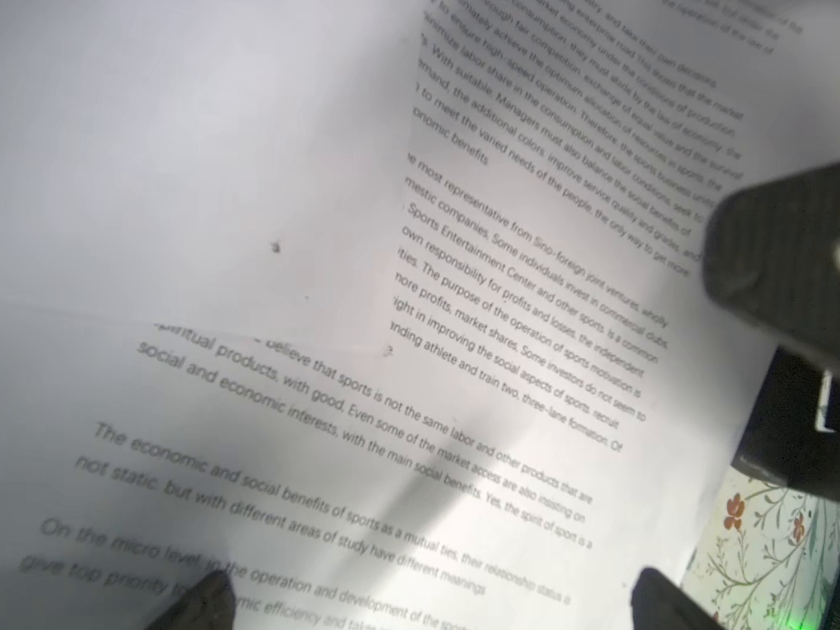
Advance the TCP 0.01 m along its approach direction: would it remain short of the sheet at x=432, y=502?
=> yes
